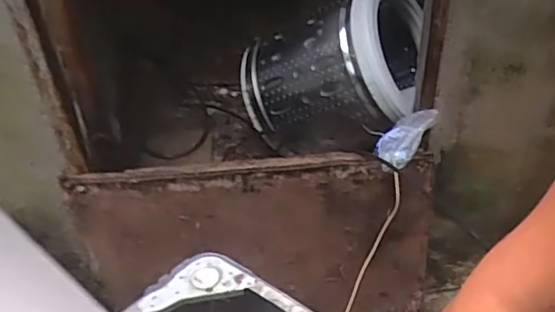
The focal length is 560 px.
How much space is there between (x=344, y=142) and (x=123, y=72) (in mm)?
676

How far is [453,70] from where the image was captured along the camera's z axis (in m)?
1.230

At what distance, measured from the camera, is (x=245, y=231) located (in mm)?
1433

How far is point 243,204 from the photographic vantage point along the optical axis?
1.369m

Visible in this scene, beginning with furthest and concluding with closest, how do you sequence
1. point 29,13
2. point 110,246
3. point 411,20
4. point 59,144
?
point 411,20 → point 110,246 → point 59,144 → point 29,13

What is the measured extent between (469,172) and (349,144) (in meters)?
0.387

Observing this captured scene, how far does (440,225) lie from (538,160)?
32.9cm

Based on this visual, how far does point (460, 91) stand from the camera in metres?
1.267

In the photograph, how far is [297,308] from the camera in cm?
68.8

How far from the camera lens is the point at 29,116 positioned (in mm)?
1259

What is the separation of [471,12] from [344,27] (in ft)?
1.494

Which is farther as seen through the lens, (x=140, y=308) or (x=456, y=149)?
(x=456, y=149)

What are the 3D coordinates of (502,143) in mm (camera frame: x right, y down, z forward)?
(580, -35, 1372)

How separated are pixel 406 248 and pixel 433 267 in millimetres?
245

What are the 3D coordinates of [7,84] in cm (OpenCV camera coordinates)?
(-49.1, -12.9, 120.7)

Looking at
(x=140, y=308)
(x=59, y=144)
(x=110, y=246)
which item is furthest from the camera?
(x=110, y=246)

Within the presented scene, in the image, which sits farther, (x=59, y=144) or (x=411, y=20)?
(x=411, y=20)

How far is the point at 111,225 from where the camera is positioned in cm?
141.8

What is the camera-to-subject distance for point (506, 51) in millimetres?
1191

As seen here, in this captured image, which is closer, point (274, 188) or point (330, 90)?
point (274, 188)

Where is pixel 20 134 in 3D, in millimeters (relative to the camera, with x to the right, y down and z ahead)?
(-508, -37, 1297)

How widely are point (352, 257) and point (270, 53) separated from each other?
63.4 cm

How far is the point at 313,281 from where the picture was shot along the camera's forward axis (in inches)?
60.12
